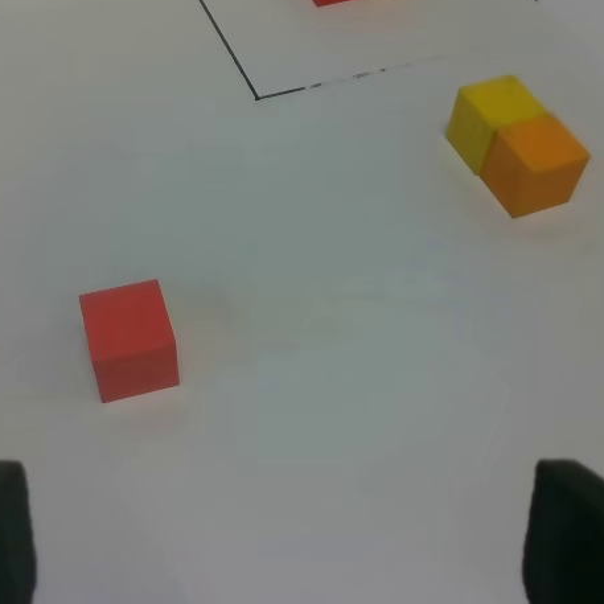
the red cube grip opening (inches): 1.6
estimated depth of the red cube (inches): 14.9
